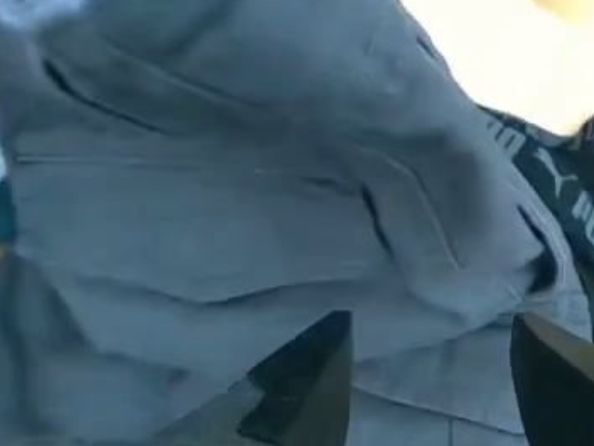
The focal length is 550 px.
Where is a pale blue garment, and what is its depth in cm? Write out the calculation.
Location: (267, 181)
Opposite edges: (19, 238), (562, 238)
Size in pixels = 562 − 19 = 543 px
True size ≈ 25.1 cm
Depth = focal length × true size ÷ size in pixels = 550 × 25.1 ÷ 543 = 25.4 cm
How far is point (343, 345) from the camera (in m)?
0.09
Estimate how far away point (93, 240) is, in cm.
22.9
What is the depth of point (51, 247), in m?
0.23
